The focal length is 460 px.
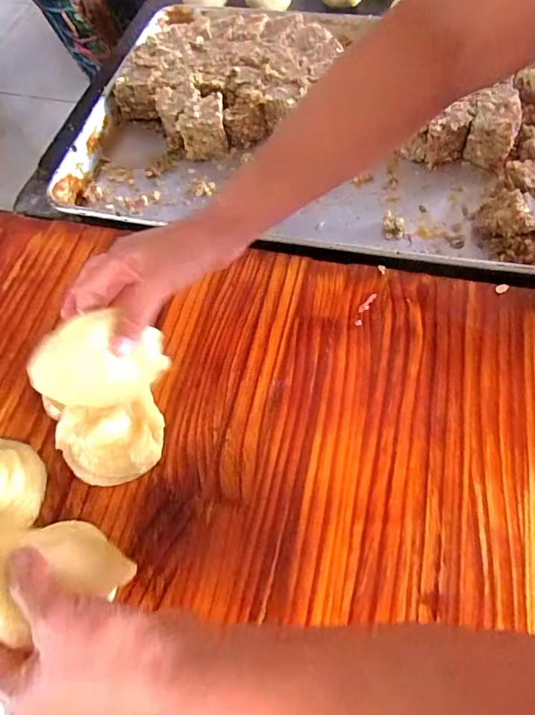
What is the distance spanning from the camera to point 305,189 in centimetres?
33.7

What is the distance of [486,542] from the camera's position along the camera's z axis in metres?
0.36

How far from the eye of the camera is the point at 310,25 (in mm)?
577

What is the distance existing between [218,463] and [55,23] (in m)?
1.07

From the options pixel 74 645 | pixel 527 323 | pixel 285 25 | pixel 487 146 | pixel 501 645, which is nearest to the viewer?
pixel 501 645

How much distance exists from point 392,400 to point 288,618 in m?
0.17

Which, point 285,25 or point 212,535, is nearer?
point 212,535

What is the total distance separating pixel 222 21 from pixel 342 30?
0.18 meters

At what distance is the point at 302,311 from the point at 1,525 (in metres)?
0.29

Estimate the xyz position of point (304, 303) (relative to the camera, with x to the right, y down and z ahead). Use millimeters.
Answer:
(38, -56, 450)

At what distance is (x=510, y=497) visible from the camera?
36.6 cm

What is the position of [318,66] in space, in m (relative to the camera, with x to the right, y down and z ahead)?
(0.066, -0.376, 0.540)

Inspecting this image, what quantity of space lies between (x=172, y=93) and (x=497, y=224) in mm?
427

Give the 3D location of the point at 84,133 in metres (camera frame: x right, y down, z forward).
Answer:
(-0.225, -0.282, 0.567)

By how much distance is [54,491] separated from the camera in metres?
0.42

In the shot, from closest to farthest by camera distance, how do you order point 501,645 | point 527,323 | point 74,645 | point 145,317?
point 501,645
point 74,645
point 145,317
point 527,323

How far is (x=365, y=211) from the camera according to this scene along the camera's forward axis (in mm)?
529

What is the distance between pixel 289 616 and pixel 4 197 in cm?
182.5

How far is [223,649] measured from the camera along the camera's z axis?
0.26 meters

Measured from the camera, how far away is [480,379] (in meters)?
0.40

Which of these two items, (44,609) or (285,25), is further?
(285,25)

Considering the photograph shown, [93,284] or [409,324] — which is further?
[409,324]

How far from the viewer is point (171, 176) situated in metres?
0.58
